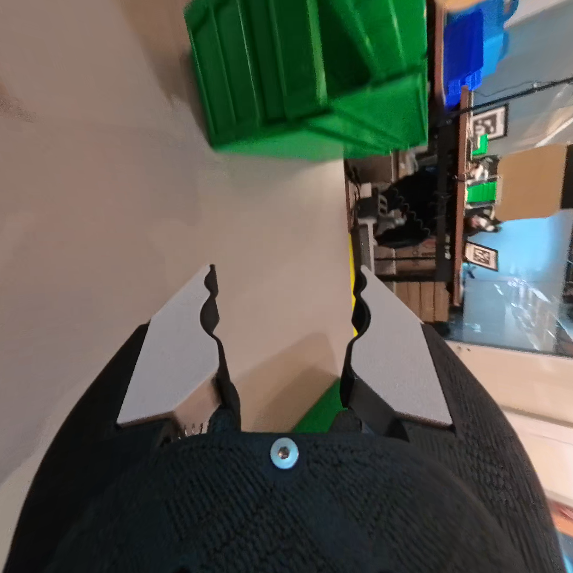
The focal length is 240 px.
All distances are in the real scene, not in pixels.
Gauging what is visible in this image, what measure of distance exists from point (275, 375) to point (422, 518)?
30.1 cm

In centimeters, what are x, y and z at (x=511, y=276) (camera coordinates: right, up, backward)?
(288.7, 12.9, -309.0)

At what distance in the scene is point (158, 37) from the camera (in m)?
0.19

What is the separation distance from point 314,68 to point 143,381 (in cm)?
18.3

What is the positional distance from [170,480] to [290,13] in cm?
22.1

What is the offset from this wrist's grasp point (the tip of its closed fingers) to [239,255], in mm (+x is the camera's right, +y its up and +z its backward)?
(-52, 21, -115)

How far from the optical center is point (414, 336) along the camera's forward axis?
0.275 feet

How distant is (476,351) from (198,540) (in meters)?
4.55

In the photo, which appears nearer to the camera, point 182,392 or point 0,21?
point 182,392

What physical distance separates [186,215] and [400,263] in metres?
4.12

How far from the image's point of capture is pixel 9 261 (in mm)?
132

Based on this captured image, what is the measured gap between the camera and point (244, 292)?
10.88 inches

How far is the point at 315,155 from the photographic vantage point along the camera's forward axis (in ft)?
1.06

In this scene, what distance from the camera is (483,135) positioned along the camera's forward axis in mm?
1459

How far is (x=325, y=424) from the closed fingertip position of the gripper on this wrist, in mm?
314

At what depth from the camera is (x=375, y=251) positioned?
302.4 centimetres

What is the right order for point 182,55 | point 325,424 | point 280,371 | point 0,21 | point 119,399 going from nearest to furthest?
1. point 119,399
2. point 0,21
3. point 182,55
4. point 280,371
5. point 325,424

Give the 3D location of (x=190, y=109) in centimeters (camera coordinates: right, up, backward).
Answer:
(-8.6, 15.8, -21.4)

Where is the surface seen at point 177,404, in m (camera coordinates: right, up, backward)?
(-0.029, -0.031, -0.063)

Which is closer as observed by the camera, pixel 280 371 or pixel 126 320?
pixel 126 320

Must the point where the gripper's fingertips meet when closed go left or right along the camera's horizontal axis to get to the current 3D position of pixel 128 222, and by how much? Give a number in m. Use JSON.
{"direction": "left", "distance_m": 0.116}

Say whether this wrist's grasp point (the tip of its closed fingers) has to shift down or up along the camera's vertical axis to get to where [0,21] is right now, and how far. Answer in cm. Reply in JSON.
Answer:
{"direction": "up", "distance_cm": 12.7}

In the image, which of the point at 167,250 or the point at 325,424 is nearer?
the point at 167,250

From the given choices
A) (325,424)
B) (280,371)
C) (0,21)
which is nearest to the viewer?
(0,21)

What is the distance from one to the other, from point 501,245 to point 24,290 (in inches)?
162.95

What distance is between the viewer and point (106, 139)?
0.17 metres

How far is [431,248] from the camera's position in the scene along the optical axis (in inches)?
134.30
